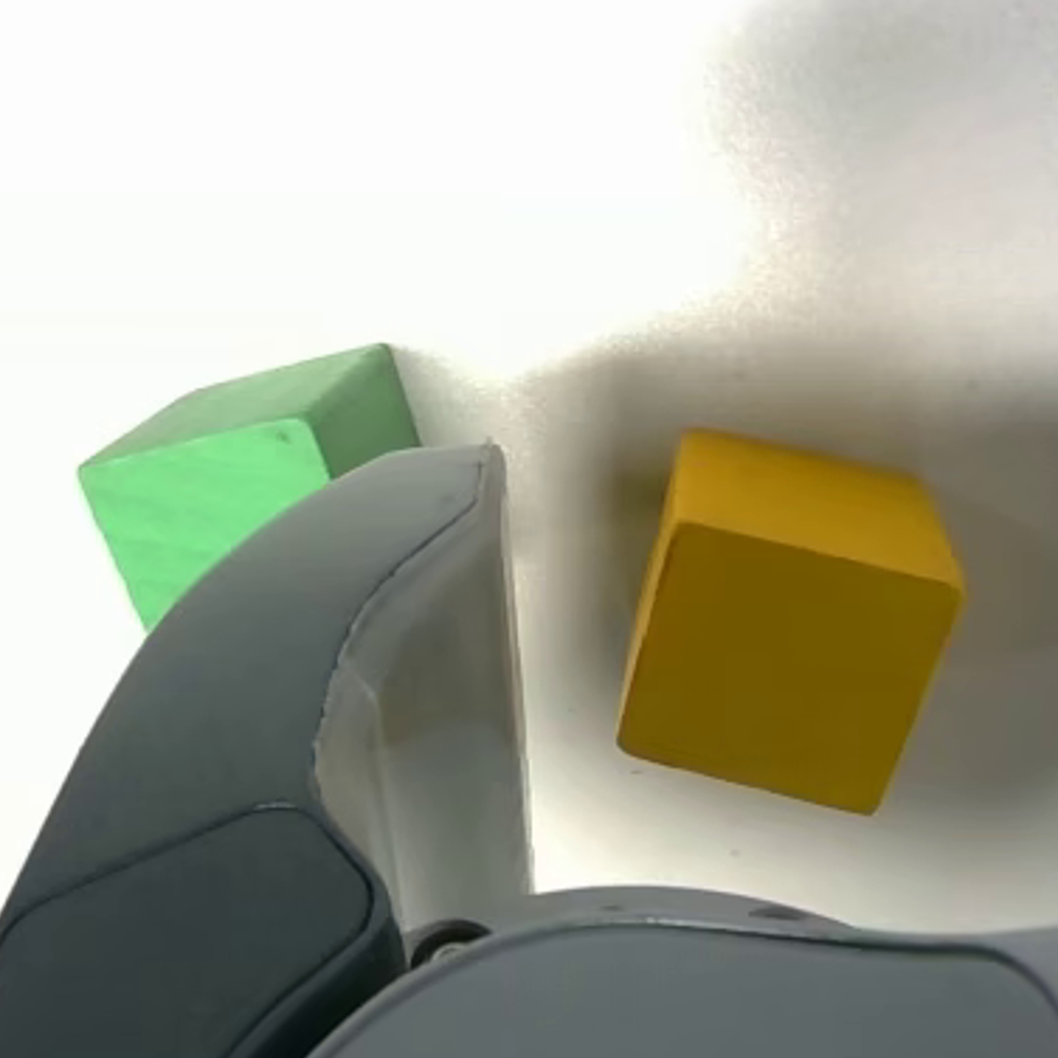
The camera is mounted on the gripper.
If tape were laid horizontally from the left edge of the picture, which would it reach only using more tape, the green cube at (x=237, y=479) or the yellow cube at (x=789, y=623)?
The yellow cube
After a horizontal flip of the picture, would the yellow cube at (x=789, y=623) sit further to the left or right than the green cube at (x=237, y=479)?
Left
